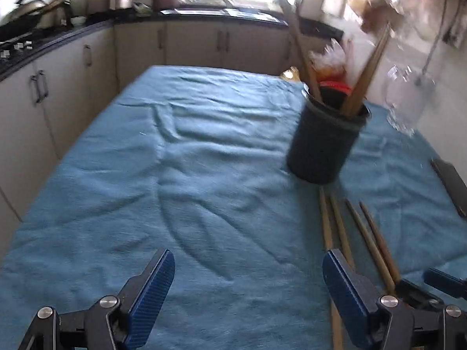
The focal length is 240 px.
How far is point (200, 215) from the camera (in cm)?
23.1
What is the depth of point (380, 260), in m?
0.22
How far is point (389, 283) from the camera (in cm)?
19.8
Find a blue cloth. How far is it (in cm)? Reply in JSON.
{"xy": [180, 166], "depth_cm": 27.4}
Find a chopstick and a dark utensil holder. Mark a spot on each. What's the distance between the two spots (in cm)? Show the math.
Chopstick: pixel (339, 340), depth: about 15.8 cm
Dark utensil holder: pixel (324, 138), depth: about 24.9 cm
Gap in the image plane: about 17.7 cm
Depth gap = 24.9 - 15.8 = 9.1 cm
Straight-line distance = sqrt(gap in the image plane^2 + depth gap^2) = sqrt(17.7^2 + 9.1^2) = 19.9 cm
